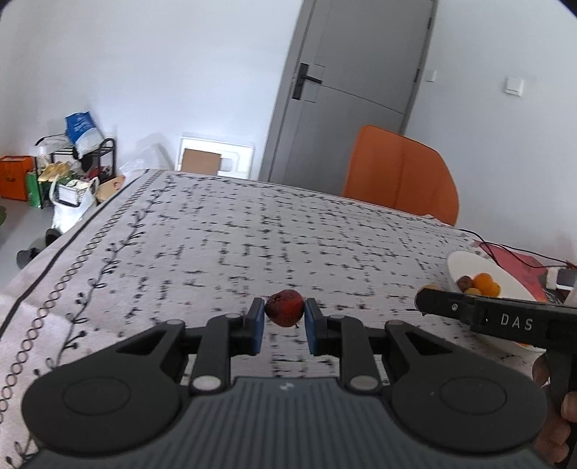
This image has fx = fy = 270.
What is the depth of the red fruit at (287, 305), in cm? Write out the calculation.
Physical size ≈ 2.0 cm
Opposite edges: (272, 321), (299, 294)
Size in the image = √((299 − 272)² + (321 − 294)²) = 38 px
Distance = focal length × physical size ÷ size in the image = 270 × 2.0 ÷ 38 = 14.2 cm
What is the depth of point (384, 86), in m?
1.437
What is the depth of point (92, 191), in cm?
120.1
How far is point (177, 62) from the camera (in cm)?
124.4
